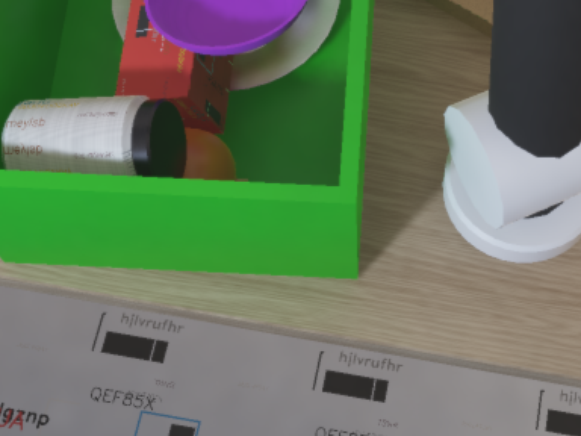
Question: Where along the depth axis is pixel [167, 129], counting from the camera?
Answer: About 0.829 metres.

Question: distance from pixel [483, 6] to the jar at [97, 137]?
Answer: About 0.388 metres apart.

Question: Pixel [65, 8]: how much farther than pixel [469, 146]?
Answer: Something like 0.206 metres.

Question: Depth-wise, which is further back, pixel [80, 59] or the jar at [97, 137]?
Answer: Pixel [80, 59] lies farther out.

